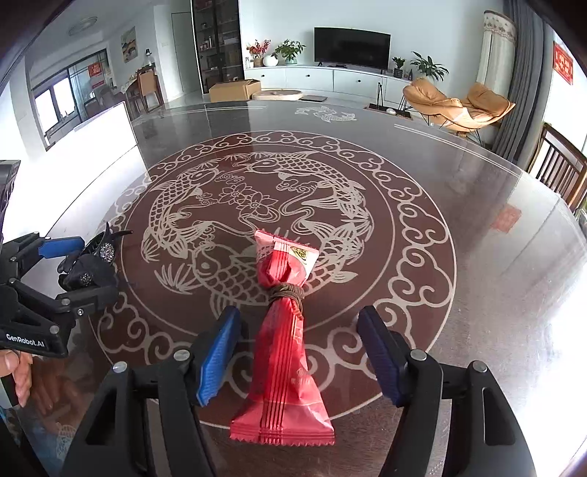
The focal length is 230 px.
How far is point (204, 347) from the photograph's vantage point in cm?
7.9

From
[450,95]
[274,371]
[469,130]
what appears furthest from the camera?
[450,95]

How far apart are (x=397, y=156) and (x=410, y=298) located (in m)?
0.19

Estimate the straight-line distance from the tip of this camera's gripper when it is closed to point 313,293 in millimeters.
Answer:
16

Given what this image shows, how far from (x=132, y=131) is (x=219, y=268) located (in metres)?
0.40

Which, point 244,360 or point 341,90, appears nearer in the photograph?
point 244,360

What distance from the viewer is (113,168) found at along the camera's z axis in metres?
0.27

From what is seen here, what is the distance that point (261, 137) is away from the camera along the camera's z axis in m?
0.27

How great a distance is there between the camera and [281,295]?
10.3 centimetres

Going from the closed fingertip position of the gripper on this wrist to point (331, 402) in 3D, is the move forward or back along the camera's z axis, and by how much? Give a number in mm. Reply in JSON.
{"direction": "back", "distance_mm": 38}

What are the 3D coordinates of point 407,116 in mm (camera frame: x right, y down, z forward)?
(1035, -1263, 1638)

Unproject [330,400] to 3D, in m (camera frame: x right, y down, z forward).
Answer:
(0.017, 0.072, 0.092)

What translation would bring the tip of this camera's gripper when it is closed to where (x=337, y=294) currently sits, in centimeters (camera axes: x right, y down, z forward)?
(2.3, -1.2, -0.1)

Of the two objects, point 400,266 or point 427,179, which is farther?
point 427,179

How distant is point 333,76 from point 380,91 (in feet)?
1.81

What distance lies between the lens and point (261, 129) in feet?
0.95

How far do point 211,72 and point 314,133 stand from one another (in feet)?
11.19

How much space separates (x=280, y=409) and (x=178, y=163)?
283 mm

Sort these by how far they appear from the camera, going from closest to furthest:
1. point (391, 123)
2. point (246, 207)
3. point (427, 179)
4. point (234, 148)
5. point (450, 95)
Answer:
point (246, 207)
point (427, 179)
point (234, 148)
point (391, 123)
point (450, 95)

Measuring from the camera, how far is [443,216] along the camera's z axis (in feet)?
0.56

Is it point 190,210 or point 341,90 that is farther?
point 341,90

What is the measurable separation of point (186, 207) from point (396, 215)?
182 mm

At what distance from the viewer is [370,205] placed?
178mm

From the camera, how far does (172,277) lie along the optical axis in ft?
0.45

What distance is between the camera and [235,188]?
7.76 inches

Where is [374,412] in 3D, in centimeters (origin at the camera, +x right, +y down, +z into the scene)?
(3.9, 7.9, 8.6)

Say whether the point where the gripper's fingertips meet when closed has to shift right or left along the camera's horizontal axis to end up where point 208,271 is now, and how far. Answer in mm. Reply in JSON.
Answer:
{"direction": "left", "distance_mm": 59}
